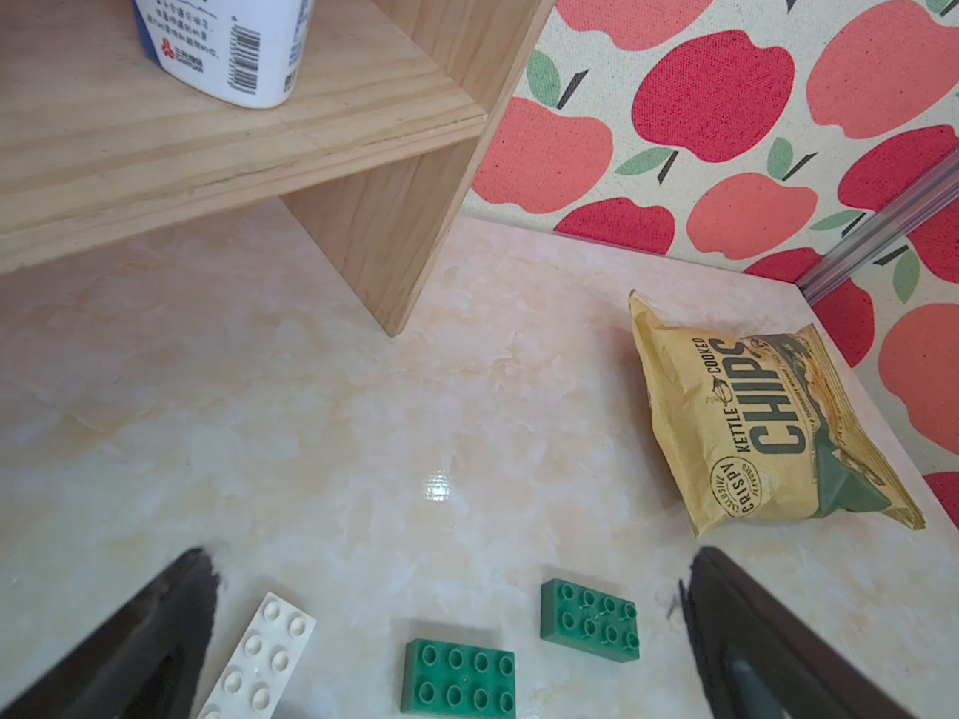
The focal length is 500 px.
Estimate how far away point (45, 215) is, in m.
0.15
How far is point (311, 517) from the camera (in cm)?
32.7
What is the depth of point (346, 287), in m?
0.45
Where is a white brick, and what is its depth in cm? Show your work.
Location: (254, 670)
Opposite edges: (226, 665), (280, 697)
Size in pixels = √((280 - 226)² + (697 - 665)²) = 63 px
Actual size ≈ 3.2 cm
Depth = focal length · actual size / size in pixels = 500 · 3.2 / 63 = 25.4 cm
